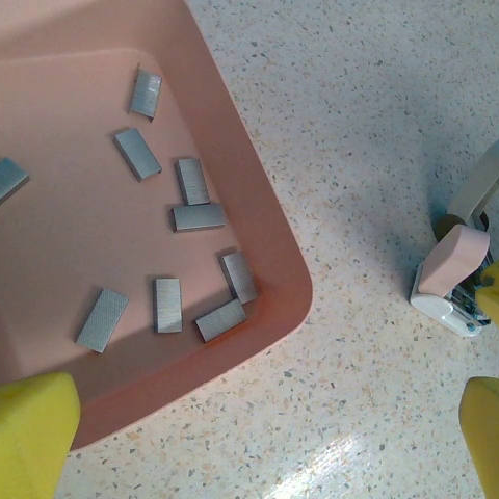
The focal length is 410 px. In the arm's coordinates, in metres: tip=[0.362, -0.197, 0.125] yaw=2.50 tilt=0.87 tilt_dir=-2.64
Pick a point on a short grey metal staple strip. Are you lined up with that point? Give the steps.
Short grey metal staple strip: at (2, 181)
Where the gripper would land if it went straight down: (184, 386)
Gap right in the image: about -0.079 m
Gap up in the image: about 0.084 m
Image right, in the arm's axes = (cos(yaw), sin(yaw)) = (cos(2.50), sin(2.50)) = (-0.801, 0.598)
Image up, in the arm's axes = (-sin(yaw), cos(yaw)) = (-0.598, -0.801)
Move = gap right * image right + gap up * image up = -0.079 * (-0.801, 0.598) + 0.084 * (-0.598, -0.801) = (0.013, -0.115) m
New position = tip + move = (0.362, -0.197) + (0.013, -0.115) = (0.375, -0.312) m
Length of the move = sqrt(0.013^2 + (-0.115)^2) = 0.116 m
Lined up (within 0.02 m)? 0.116 >= 0.02, so no
